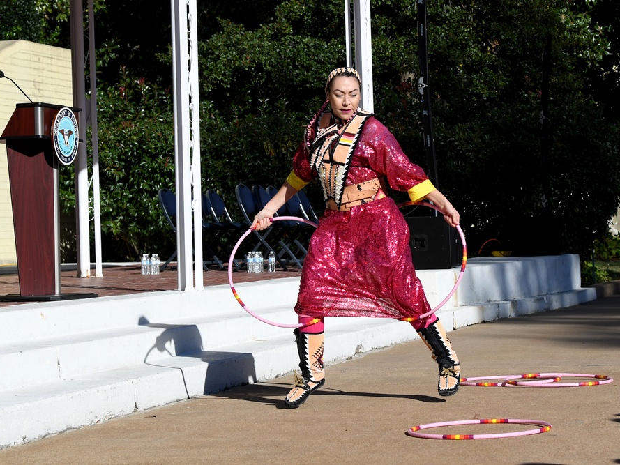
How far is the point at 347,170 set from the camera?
19.0 ft

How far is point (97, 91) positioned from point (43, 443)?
15.8 metres

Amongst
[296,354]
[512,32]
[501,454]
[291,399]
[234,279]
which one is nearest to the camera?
[501,454]

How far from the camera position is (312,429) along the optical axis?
5211 millimetres

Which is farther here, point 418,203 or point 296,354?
point 296,354

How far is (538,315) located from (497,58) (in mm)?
8798

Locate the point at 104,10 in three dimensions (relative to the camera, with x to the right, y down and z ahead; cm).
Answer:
(-433, -470, 2163)

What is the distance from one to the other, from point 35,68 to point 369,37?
10210 mm

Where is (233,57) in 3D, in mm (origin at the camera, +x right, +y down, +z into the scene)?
(-1473, -3393, 19876)

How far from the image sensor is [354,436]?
4979mm

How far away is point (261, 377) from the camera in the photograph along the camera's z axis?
7134 mm

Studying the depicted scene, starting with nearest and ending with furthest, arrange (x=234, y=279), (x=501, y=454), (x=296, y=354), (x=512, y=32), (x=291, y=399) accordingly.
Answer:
(x=501, y=454)
(x=291, y=399)
(x=296, y=354)
(x=234, y=279)
(x=512, y=32)

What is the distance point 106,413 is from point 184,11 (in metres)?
3.64

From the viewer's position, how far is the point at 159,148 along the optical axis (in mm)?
17505

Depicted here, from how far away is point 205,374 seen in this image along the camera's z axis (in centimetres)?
654

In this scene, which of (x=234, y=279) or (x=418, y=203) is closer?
(x=418, y=203)

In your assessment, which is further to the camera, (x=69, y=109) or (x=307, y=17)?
(x=307, y=17)

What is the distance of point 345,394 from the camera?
20.9 feet

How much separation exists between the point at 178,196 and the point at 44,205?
1048mm

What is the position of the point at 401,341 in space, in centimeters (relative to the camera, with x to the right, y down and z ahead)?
(83, 99, 932)

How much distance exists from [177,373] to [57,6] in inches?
608

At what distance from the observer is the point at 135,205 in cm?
1752

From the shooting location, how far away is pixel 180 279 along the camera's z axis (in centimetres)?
807
